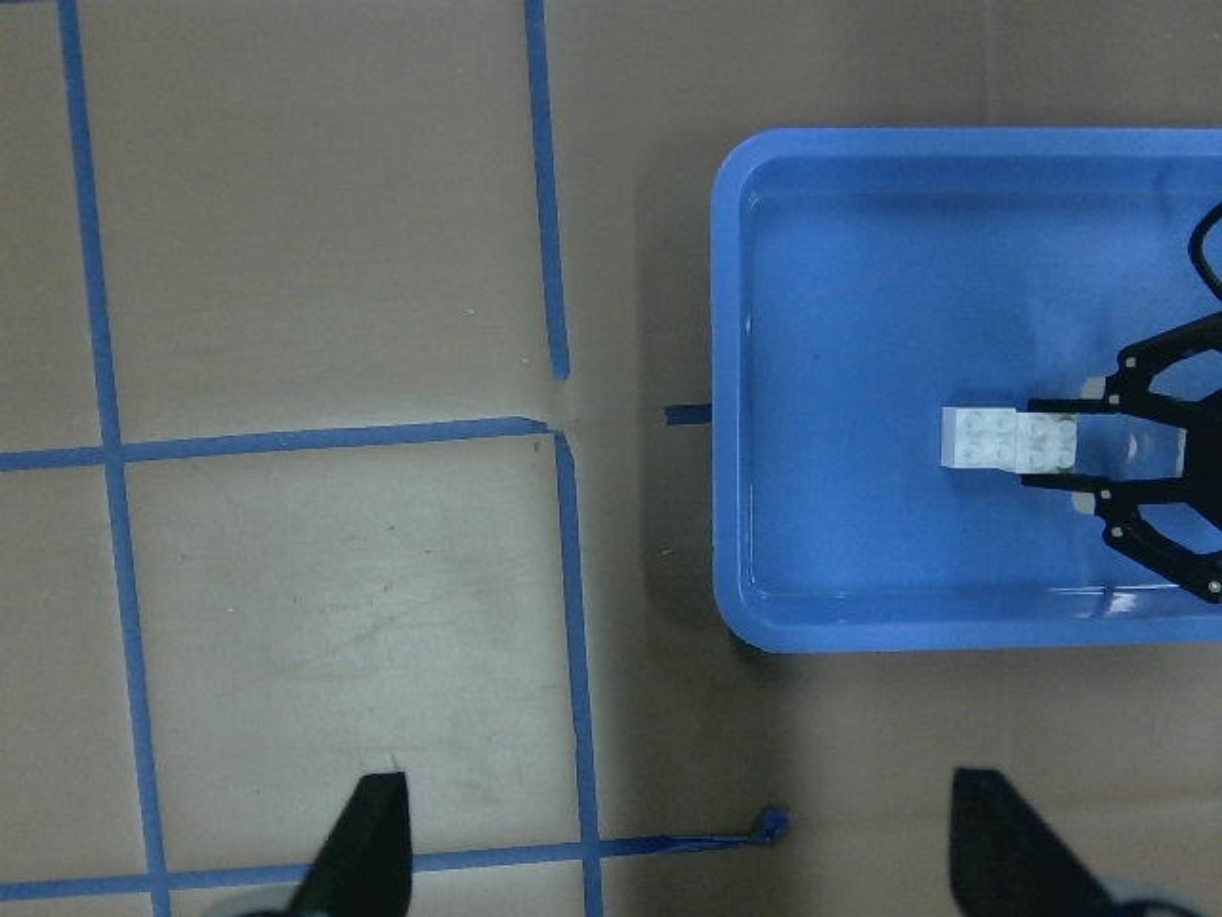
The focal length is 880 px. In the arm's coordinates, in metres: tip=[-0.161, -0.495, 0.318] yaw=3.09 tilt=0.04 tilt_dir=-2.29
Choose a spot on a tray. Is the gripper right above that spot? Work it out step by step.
Tray: at (905, 272)
Where the gripper would land: (623, 524)
Offset right in the image ≈ 0.154 m
Offset up in the image ≈ 0.135 m
Image right, in the arm's axes = (cos(yaw), sin(yaw)) = (cos(3.09), sin(3.09)) = (-0.999, 0.052)
Image up, in the arm's axes = (-sin(yaw), cos(yaw)) = (-0.052, -0.999)
Move = offset right * image right + offset up * image up = 0.154 * (-0.999, 0.052) + 0.135 * (-0.052, -0.999) = (-0.161, -0.127) m
Goal = tip + move = (-0.161, -0.495) + (-0.161, -0.127) = (-0.322, -0.622) m
Length of the move = sqrt((-0.161)^2 + (-0.127)^2) = 0.205 m
Lined up (within 0.02 m)? 0.205 >= 0.02, so no
